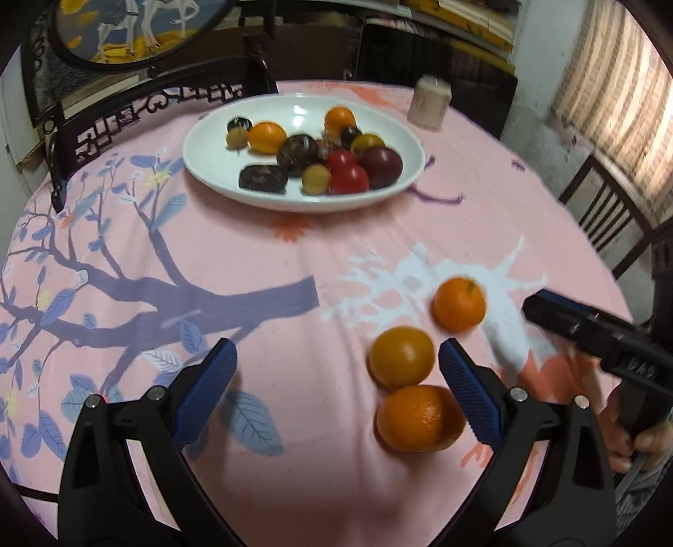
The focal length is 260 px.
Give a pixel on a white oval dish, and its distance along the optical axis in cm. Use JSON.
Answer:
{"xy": [210, 162], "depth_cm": 22.5}

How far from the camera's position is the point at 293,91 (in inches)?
16.59

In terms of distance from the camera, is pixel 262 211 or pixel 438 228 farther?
pixel 438 228

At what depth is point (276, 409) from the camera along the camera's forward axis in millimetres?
123

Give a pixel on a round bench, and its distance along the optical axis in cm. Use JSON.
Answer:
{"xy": [261, 320], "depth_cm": 15.3}

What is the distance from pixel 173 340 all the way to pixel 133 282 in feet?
0.205

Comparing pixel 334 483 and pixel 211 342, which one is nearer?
pixel 334 483

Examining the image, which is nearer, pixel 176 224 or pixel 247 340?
pixel 247 340

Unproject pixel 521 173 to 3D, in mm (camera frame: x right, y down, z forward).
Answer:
(322, -162, 342)

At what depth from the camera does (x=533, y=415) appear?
53 millimetres

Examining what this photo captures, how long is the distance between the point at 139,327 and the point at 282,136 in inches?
8.45

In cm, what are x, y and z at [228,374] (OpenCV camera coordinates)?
(-4.9, 4.8, 10.2)

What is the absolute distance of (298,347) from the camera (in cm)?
14.6

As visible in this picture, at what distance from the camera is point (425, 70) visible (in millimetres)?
1643

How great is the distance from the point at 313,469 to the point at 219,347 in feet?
0.267

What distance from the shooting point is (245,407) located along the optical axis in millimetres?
120

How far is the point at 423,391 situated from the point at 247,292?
12.1 cm

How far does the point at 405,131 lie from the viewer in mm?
280

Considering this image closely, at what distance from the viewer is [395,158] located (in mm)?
211
